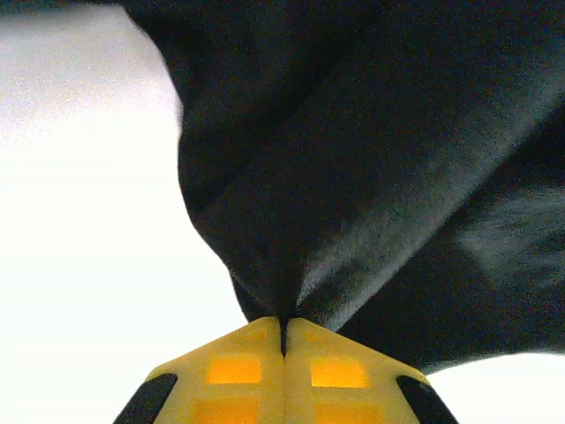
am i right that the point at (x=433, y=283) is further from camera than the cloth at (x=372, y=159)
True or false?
True
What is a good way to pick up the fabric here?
Pinch a fold and lift gently.
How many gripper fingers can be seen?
Two.
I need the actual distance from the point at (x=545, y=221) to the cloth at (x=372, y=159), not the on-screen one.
Approx. 7.8 cm
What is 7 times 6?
42.
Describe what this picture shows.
A yellow gripper with orange patches is at the edge of a piece of dark fabric lying on a bright white surface.
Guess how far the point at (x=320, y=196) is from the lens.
Approx. 12.6 cm
